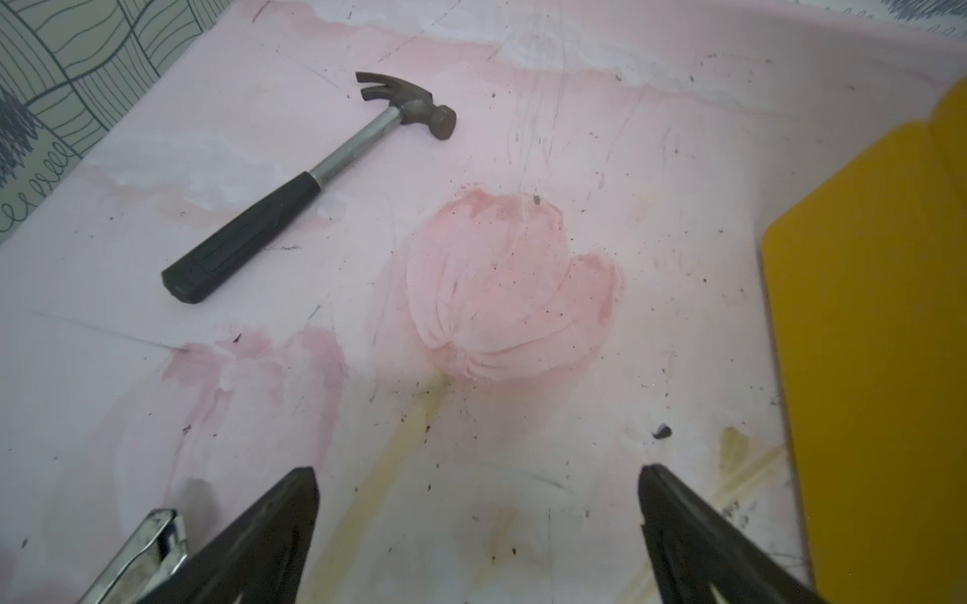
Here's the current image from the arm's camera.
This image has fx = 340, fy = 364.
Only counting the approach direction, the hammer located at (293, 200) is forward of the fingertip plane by 11.9 cm.
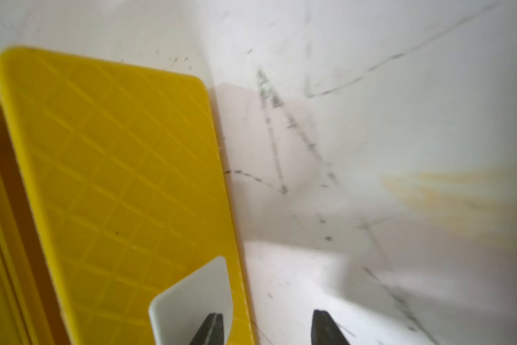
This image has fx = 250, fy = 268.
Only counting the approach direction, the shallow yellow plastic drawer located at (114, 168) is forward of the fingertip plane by 1.4 cm.
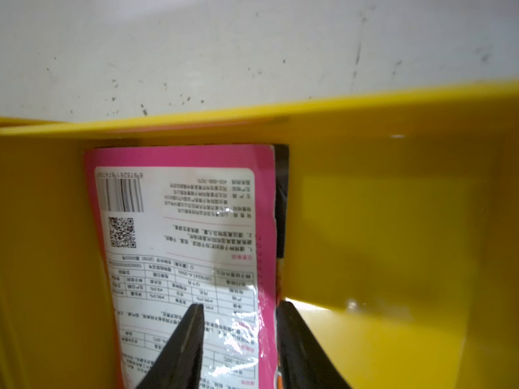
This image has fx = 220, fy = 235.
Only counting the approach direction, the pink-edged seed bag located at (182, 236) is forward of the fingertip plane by 2.6 cm.
